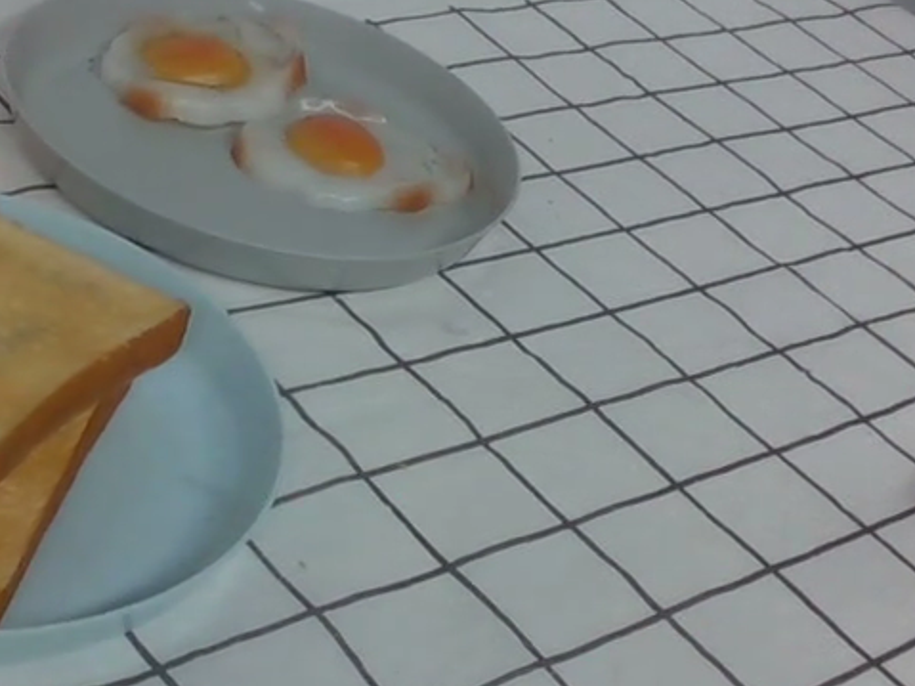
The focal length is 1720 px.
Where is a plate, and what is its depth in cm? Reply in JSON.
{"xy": [140, 172], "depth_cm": 60.3}
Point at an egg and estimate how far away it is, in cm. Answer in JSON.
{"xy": [207, 71], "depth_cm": 64.4}
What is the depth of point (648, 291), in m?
0.675
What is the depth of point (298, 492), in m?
0.522
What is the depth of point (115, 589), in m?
0.458
